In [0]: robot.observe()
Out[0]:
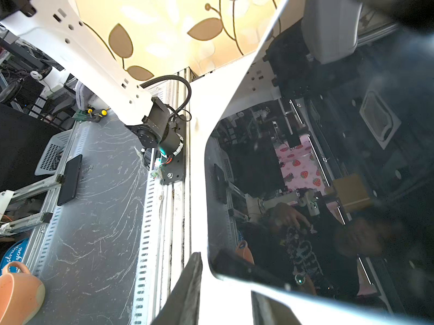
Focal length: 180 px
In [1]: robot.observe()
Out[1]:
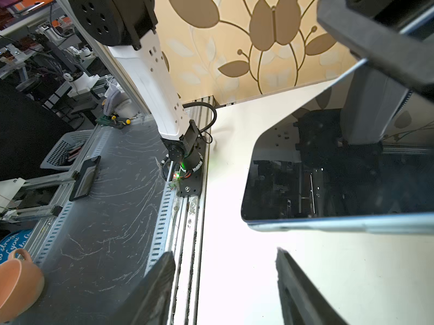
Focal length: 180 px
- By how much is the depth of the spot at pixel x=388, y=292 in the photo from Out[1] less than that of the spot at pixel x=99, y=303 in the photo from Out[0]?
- 125 mm
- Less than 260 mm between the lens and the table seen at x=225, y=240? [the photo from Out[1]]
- No
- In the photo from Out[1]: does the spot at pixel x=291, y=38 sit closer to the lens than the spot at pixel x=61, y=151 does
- Yes
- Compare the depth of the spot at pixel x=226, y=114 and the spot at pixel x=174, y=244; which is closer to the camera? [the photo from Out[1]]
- The spot at pixel x=174, y=244
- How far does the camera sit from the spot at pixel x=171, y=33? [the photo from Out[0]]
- 556 mm
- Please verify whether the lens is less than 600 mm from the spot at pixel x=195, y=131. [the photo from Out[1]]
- Yes
